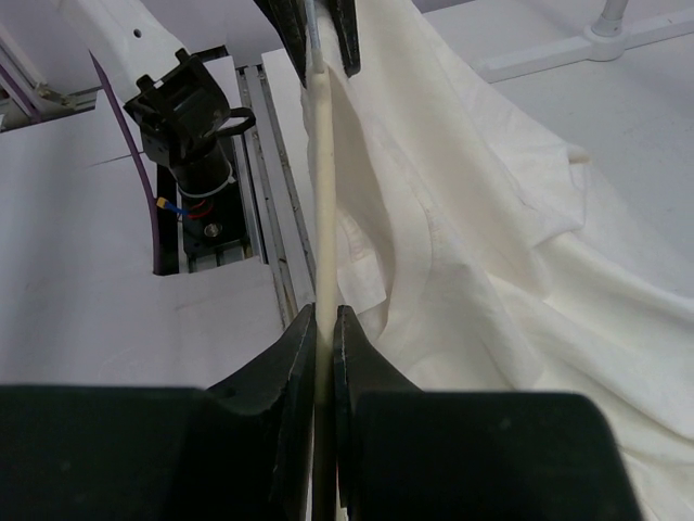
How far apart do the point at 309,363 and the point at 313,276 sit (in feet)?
1.100

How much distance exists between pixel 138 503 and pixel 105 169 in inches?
25.06

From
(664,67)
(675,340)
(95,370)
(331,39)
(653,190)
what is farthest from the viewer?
(664,67)

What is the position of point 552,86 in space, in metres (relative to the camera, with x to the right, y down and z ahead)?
(0.266, -0.234, 0.545)

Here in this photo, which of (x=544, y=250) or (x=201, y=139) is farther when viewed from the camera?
(x=201, y=139)

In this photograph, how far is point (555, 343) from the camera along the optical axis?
32.6cm

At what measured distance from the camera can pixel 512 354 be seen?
11.65 inches

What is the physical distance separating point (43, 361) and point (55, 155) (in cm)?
33.7

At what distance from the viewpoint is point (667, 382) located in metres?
0.299

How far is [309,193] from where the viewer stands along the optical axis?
1.596ft

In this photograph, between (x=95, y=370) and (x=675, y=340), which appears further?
(x=95, y=370)

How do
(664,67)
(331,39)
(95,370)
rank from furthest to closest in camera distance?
(664,67) → (95,370) → (331,39)

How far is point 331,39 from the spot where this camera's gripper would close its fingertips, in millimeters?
104

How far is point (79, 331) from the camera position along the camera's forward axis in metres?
0.418

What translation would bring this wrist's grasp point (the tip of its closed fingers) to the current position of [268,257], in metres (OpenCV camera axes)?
(-0.077, -0.026, 0.300)

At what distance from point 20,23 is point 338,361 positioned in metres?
0.760

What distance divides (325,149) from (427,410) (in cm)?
11.8

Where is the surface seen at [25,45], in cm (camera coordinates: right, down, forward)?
(-46.5, -32.0, 60.7)

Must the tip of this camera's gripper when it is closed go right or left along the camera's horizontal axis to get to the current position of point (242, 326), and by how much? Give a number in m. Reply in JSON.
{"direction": "left", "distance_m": 0.092}

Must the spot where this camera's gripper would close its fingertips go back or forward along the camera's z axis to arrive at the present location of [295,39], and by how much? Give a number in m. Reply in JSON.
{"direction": "forward", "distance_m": 0.020}

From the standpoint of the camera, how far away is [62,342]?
41.4cm

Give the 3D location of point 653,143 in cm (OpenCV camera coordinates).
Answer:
(34.0, -13.7, 46.6)

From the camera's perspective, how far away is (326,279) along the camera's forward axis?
0.421ft

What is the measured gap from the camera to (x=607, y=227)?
406mm

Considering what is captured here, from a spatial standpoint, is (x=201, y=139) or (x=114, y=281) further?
(x=114, y=281)

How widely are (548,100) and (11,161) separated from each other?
2.431 ft

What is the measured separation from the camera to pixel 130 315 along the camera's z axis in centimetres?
42.1
